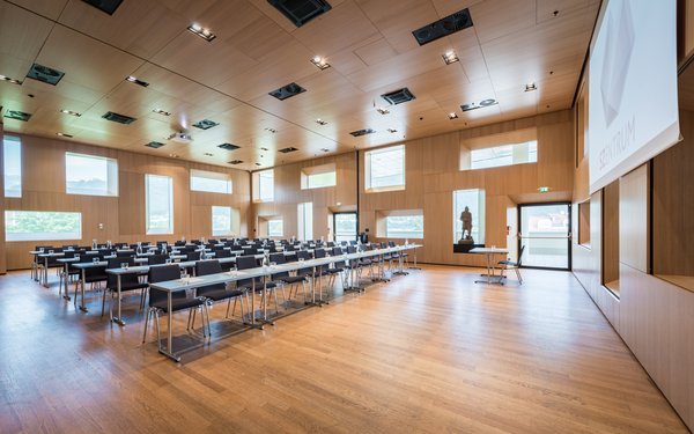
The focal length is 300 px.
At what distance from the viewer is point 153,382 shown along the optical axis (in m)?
2.91

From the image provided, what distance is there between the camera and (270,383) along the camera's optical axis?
288 cm

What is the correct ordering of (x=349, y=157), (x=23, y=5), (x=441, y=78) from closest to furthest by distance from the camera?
(x=23, y=5)
(x=441, y=78)
(x=349, y=157)

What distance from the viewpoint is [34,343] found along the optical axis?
3889 millimetres

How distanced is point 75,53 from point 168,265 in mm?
4883

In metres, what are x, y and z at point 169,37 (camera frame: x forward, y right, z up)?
(5.30, -3.13, 3.16)

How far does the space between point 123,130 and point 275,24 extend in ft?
27.8

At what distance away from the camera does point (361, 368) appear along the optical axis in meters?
3.15

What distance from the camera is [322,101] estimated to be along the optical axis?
8.25 metres

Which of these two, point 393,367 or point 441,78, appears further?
point 441,78

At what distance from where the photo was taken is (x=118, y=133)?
1077 centimetres

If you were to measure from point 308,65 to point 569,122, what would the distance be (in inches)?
315

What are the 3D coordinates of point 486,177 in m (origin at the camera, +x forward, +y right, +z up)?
(10.52, 4.89, 1.38)

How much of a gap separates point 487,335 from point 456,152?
8377 mm

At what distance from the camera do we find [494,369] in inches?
122

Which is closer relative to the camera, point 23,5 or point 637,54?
point 637,54

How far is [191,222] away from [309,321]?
1301 centimetres

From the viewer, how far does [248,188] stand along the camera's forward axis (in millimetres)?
18078

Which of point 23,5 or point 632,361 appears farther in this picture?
point 23,5

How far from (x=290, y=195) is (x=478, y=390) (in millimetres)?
14389

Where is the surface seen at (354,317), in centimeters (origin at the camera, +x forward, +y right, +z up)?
(492, 12, -165)

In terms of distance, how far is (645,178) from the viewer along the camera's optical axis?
10.3 feet

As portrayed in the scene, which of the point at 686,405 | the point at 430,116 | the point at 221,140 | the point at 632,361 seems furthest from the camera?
the point at 221,140
